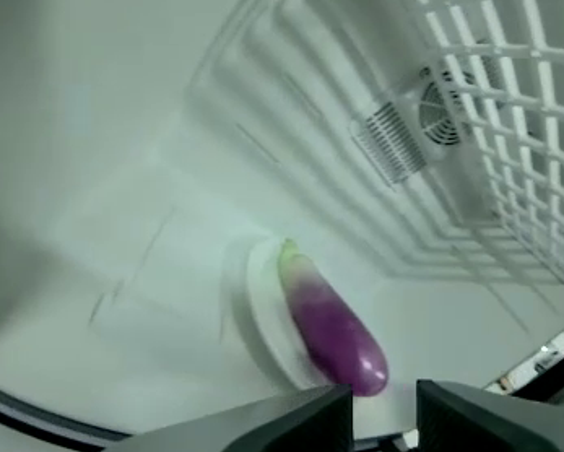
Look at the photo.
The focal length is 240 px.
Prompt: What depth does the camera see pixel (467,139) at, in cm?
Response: The distance between the lens and pixel (467,139) is 20.8 cm.

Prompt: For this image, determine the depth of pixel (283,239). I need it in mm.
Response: Pixel (283,239) sits 277 mm from the camera.

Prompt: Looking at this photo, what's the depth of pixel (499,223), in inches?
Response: The camera sees pixel (499,223) at a depth of 9.8 in.

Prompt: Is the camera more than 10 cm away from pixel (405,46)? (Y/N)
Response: Y

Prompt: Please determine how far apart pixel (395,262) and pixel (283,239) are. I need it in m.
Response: The real-world distance between pixel (395,262) and pixel (283,239) is approximately 0.178 m.

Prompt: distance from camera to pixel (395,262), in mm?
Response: Pixel (395,262) sits 335 mm from the camera.

